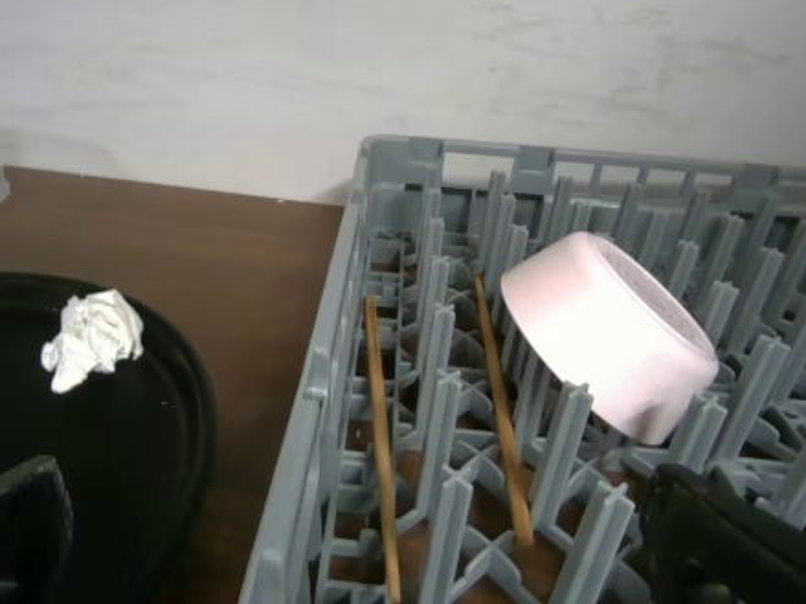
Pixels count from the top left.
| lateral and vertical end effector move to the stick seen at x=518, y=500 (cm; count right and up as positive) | +8, -15 |
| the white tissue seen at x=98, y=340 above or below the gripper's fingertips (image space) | above |
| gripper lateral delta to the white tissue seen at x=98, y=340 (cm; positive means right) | -16 |
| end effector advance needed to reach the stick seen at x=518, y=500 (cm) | 14 |
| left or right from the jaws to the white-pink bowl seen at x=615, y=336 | right |
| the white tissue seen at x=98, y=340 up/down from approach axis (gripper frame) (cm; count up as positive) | -12 |
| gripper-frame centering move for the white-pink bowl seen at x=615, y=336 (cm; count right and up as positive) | +12, -7 |
